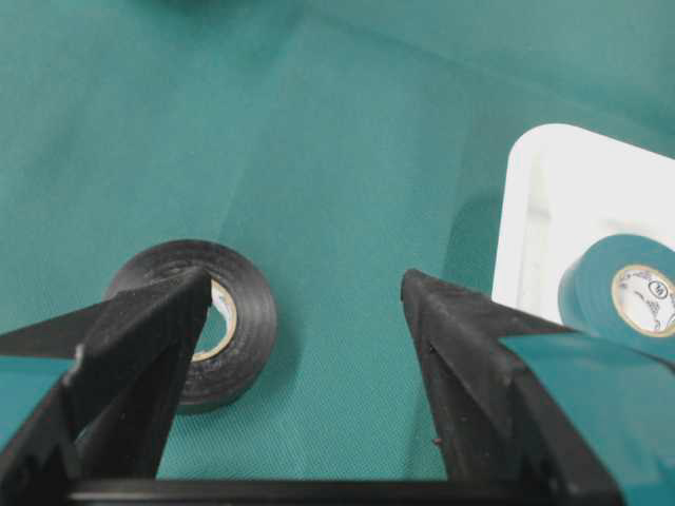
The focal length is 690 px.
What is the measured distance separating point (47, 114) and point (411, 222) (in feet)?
0.597

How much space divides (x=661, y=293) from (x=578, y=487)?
28.5 cm

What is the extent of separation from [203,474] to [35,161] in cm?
16.1

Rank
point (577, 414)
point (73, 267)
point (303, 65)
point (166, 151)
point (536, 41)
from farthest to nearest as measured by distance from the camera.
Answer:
point (536, 41), point (303, 65), point (166, 151), point (73, 267), point (577, 414)

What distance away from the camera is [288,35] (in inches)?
14.85

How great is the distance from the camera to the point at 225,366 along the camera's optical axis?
0.886 ft

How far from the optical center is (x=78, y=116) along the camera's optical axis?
328 millimetres

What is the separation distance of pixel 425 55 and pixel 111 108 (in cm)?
17.6

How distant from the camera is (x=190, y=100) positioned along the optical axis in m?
0.345

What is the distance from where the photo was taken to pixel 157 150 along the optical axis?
32.8 cm

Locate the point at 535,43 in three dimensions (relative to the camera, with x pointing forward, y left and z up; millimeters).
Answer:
(414, -122, 133)

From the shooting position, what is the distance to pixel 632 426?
0.259 feet

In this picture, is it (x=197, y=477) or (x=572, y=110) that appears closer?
(x=197, y=477)

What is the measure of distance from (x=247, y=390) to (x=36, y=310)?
9.3 cm

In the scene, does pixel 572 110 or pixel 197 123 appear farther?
pixel 572 110

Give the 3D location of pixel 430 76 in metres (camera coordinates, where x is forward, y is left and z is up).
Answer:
(0.385, -0.055, 0.105)

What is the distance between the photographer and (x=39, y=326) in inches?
4.11

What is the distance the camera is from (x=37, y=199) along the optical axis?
304 mm

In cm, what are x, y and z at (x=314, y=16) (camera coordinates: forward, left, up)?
(38.8, 1.0, 14.0)

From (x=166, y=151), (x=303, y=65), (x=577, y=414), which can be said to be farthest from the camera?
(x=303, y=65)

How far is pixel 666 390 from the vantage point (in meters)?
0.082

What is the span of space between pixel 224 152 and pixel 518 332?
0.253m

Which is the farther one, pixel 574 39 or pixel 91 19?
pixel 574 39
